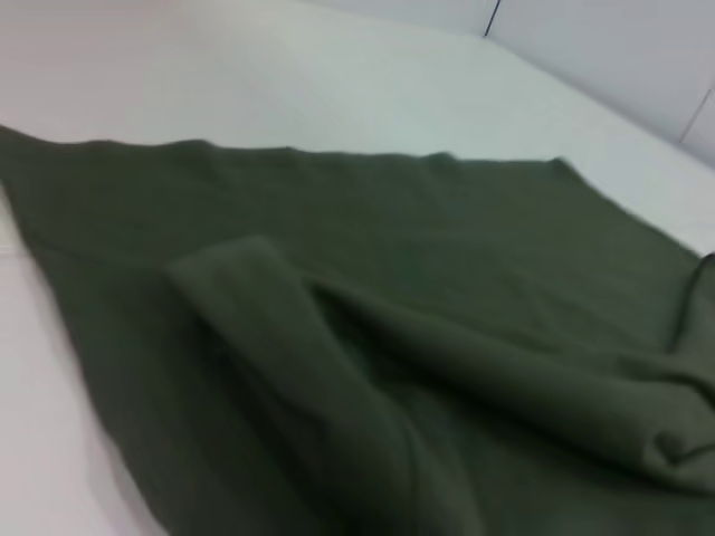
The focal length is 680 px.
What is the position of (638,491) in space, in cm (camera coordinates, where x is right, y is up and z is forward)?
(13.0, -9.9, 31.1)

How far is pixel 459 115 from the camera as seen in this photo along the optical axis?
0.749 m

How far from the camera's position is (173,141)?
48.0 cm

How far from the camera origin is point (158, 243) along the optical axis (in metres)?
0.367

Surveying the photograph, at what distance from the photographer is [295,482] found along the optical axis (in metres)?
0.258

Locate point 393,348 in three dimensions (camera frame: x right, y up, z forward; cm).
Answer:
(2.2, -3.8, 33.8)

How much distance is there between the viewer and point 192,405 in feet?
0.905

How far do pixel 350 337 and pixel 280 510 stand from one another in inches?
4.36

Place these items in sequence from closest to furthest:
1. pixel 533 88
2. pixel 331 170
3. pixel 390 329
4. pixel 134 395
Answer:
pixel 134 395
pixel 390 329
pixel 331 170
pixel 533 88

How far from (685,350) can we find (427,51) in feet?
2.102

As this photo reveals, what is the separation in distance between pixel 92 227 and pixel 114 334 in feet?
0.288

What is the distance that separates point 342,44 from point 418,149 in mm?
296

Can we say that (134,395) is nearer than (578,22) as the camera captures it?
Yes

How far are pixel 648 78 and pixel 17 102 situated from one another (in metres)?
0.851

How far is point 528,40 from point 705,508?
96.0 cm

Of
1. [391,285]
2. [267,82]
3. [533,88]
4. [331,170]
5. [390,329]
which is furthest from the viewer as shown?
[533,88]

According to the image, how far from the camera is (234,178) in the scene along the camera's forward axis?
45.9cm

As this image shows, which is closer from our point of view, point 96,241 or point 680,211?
point 96,241

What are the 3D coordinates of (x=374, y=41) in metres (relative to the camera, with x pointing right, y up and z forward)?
(0.032, 0.308, 0.911)

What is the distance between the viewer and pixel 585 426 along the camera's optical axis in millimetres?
328

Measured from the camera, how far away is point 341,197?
0.482 m

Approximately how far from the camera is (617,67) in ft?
3.339

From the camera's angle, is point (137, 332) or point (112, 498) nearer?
point (112, 498)
